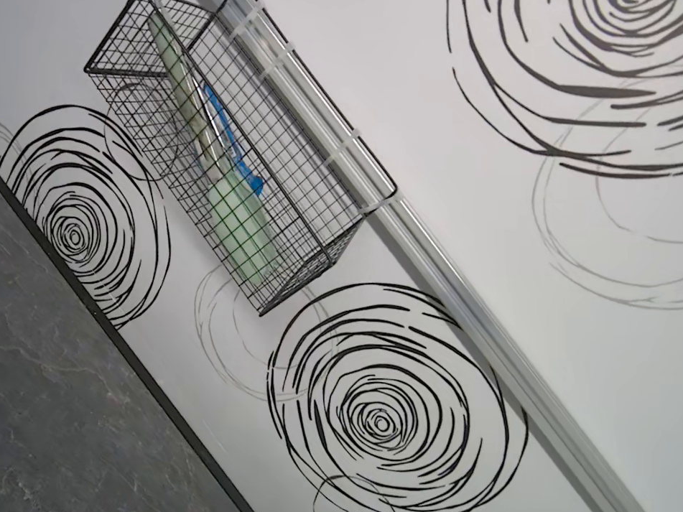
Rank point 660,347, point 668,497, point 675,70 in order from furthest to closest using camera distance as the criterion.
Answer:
1. point 668,497
2. point 660,347
3. point 675,70

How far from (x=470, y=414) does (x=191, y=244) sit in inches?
15.97

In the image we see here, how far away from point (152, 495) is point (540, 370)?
47.4cm

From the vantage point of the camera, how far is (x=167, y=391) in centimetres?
69.2

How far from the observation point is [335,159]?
530mm

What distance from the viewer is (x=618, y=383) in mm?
570

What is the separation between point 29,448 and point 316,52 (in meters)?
0.513

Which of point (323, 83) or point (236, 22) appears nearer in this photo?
point (236, 22)

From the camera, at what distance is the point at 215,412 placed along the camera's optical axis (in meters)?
0.687

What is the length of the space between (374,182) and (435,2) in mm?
166

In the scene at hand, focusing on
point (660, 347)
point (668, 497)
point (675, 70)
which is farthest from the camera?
point (668, 497)

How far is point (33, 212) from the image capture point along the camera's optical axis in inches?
26.04

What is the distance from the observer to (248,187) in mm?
432

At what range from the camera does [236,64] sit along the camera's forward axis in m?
0.528

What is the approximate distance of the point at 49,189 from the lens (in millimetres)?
653

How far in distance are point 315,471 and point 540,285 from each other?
1.214ft

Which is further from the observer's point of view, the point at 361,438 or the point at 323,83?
the point at 361,438

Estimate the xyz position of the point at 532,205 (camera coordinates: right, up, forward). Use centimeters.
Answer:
(18.0, 4.6, 54.1)

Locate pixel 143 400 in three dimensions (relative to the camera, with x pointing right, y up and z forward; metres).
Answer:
(-0.279, -0.191, 0.626)

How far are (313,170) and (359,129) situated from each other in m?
0.063

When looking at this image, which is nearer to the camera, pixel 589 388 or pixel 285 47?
pixel 285 47

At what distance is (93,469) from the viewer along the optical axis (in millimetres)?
509

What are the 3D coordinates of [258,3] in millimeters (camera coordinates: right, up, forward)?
(-90, 241, 497)
